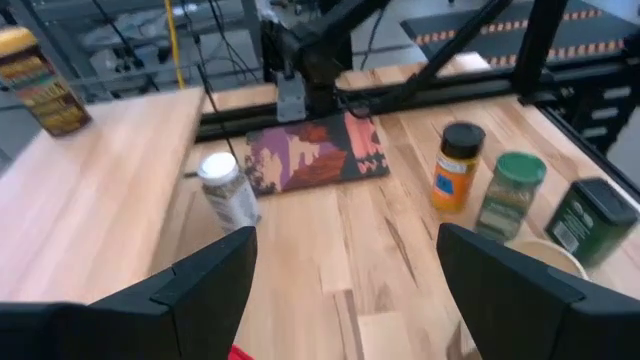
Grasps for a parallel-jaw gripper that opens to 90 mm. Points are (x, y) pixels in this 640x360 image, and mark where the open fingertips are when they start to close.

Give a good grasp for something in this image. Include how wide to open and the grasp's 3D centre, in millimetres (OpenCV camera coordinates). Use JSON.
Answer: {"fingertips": [[430, 149], [489, 160]], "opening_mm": 65, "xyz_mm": [156, -32, 371]}

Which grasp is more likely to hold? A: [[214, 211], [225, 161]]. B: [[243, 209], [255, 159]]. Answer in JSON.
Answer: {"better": "A", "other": "slips"}

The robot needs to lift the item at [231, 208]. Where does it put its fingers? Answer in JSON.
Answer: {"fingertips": [[195, 197], [252, 172]]}

